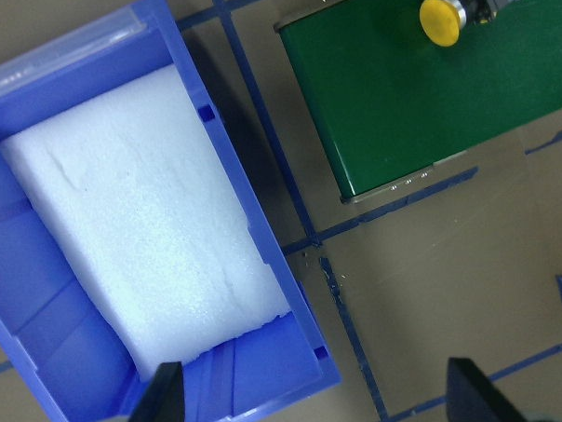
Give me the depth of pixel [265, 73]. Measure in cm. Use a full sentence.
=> Pixel [265, 73] sits 40.1 cm from the camera.
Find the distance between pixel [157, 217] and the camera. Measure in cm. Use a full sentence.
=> Relative to the camera, pixel [157, 217] sits at a depth of 38.8 cm.
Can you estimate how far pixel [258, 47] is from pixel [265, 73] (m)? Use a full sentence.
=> Pixel [265, 73] and pixel [258, 47] sit about 0.024 m from each other.
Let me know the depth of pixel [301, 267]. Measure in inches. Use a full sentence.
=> The distance between the lens and pixel [301, 267] is 17.6 in.
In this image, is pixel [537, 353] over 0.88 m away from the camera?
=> no
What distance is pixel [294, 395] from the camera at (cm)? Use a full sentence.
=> Measured from the camera, pixel [294, 395] is 32.8 cm away.
